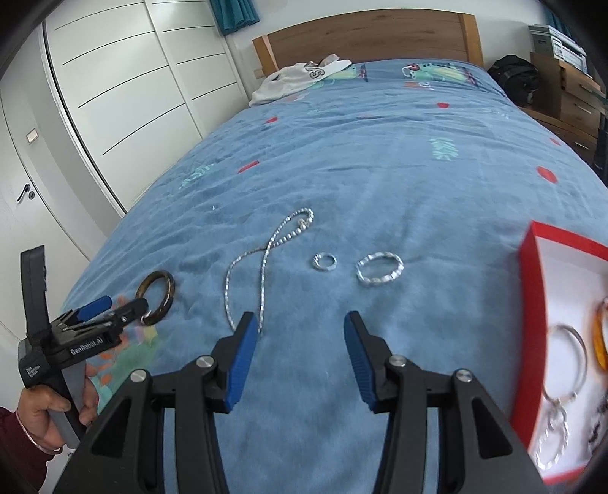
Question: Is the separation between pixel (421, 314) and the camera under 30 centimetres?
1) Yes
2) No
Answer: 1

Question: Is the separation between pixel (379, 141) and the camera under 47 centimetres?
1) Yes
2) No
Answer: 1

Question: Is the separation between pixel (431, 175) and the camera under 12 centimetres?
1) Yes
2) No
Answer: 2

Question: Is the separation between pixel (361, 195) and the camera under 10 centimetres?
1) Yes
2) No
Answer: 2

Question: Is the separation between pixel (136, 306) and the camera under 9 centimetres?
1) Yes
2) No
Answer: 2

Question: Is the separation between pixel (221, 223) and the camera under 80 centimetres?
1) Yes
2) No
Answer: 1

